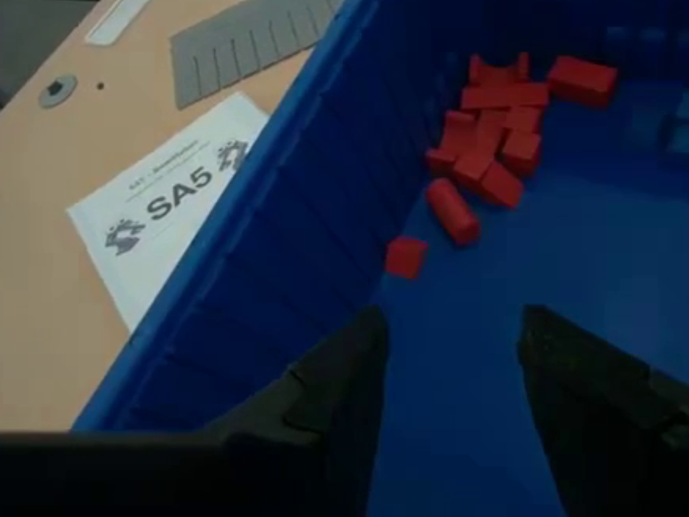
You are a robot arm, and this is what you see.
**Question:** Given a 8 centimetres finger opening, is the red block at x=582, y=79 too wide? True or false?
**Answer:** False

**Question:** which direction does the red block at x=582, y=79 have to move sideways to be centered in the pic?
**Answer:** left

